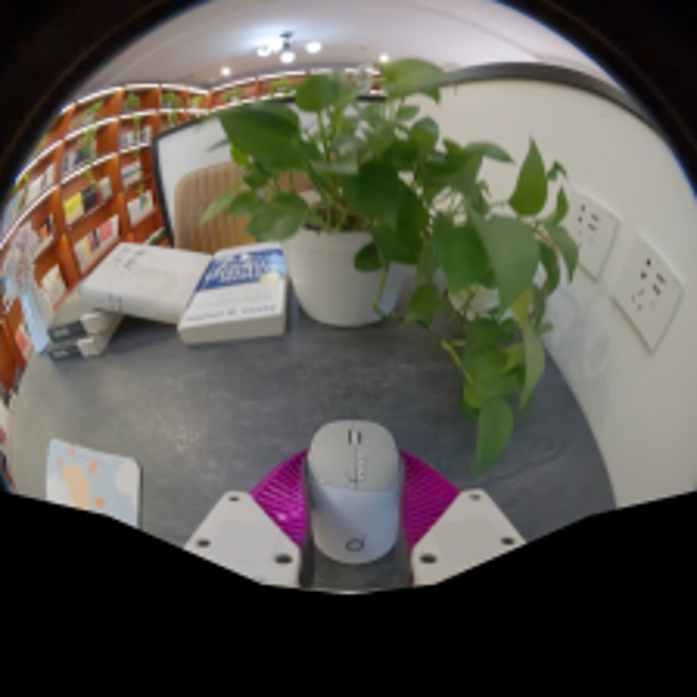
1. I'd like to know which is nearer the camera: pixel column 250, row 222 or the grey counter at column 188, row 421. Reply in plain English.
In the comparison between pixel column 250, row 222 and the grey counter at column 188, row 421, the closer to the camera is pixel column 250, row 222.
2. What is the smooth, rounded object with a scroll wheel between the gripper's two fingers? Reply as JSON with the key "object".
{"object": "computer mouse"}
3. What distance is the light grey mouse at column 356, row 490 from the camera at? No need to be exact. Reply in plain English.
Measured from the camera, the light grey mouse at column 356, row 490 is 11 cm away.
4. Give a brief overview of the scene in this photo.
A gripper is positioned around an object on a dark grey tabletop, with a leafy potted plant and some books nearby. Tall wooden shelves filled with items line the background, and a pale wall with sockets stands on the right.
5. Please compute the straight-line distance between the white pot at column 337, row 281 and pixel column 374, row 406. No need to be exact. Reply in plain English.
As the crow flies, the white pot at column 337, row 281 to pixel column 374, row 406 is 13 cm.
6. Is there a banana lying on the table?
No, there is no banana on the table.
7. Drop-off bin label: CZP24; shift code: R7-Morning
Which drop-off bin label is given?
Bin CZP24
